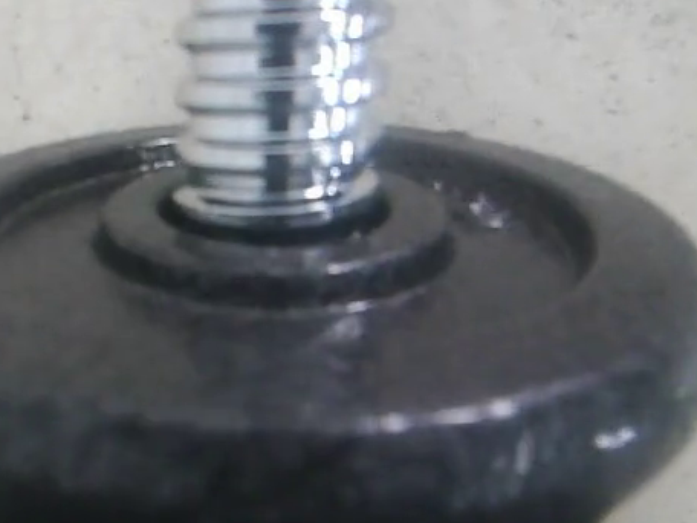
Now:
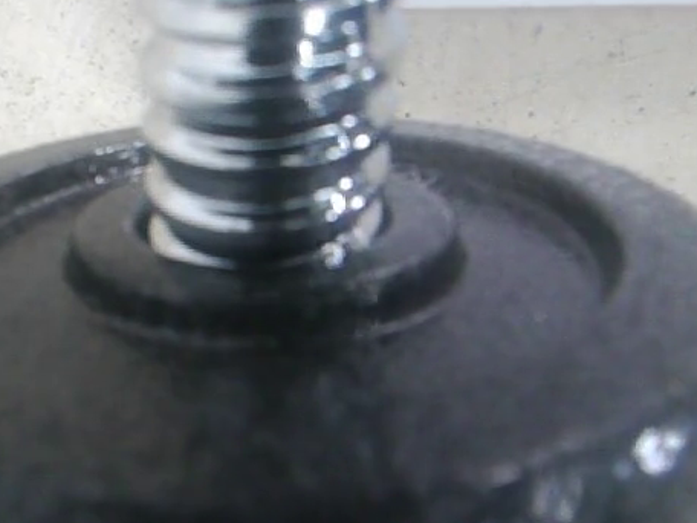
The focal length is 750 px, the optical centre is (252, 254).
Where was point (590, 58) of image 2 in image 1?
out of view
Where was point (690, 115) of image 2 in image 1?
out of view
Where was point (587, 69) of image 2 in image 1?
out of view
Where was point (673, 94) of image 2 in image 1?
out of view
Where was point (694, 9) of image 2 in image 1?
out of view
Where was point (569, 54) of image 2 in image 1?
out of view
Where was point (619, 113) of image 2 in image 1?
out of view
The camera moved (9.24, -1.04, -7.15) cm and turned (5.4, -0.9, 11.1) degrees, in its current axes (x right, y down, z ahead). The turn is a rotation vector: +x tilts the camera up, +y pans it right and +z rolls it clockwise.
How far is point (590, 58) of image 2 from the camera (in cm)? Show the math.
Match in image 1: out of view, so can't triangulate
Depth: about 18.8 cm
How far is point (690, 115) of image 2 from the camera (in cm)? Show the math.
Match in image 1: out of view, so can't triangulate
Depth: about 18.9 cm
